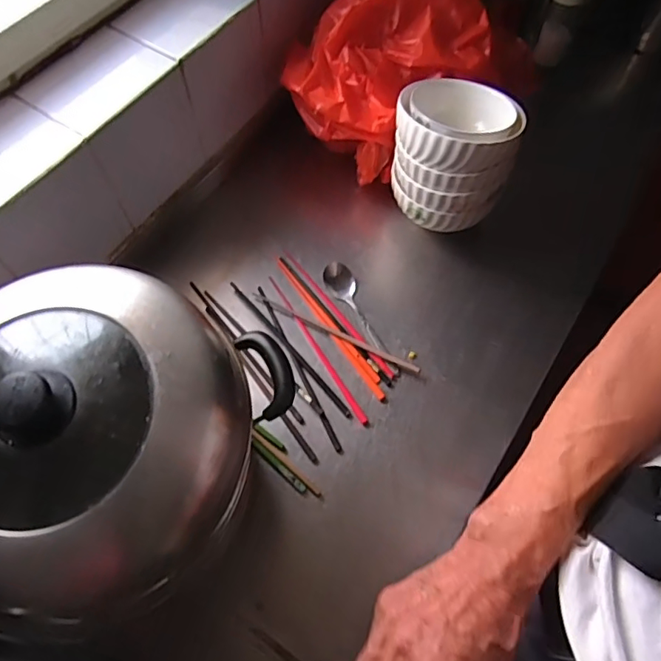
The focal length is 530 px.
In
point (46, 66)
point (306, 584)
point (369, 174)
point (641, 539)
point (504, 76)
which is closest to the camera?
point (641, 539)

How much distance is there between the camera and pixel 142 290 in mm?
449

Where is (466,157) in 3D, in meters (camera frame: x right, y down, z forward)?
(0.155, -0.198, 0.608)

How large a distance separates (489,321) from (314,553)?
361 mm

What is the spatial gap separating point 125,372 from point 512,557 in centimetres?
30.9

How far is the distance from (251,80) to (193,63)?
9.2 cm

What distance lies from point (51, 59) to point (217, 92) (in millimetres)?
195

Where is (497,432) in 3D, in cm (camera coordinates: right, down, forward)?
(20.3, 12.3, 64.5)

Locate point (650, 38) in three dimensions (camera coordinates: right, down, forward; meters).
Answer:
(0.545, -0.497, 0.909)

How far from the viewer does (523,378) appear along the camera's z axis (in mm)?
669

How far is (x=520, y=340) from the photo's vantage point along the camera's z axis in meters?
0.693

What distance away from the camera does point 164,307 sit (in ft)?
1.448

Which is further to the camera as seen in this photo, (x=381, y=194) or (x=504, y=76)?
(x=504, y=76)

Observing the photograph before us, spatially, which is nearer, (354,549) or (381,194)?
(354,549)

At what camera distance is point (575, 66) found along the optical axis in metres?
0.940

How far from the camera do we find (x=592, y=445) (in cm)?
36.0

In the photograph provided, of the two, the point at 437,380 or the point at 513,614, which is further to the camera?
the point at 437,380

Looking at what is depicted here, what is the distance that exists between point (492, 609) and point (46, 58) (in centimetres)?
72.5

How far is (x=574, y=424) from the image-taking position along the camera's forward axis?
1.219 feet

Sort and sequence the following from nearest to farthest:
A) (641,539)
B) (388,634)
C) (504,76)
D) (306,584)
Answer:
1. (641,539)
2. (388,634)
3. (306,584)
4. (504,76)

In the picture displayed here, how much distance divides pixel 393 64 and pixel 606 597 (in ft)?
2.172

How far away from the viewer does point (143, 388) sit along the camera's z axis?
0.405m

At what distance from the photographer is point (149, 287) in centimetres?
45.4
